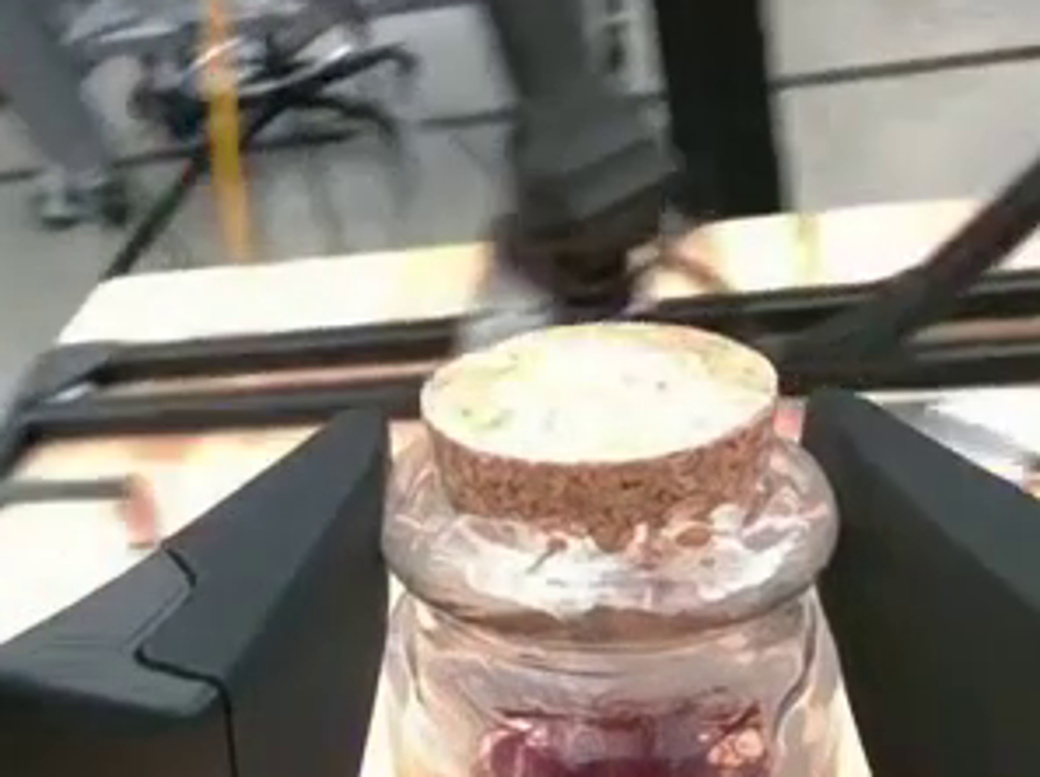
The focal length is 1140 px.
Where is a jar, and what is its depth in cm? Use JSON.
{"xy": [611, 673], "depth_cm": 8.2}
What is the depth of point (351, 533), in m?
0.083
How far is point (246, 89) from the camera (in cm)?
288.1
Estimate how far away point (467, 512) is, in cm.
8.8
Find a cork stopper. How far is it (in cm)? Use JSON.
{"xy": [597, 418], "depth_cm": 8.9}
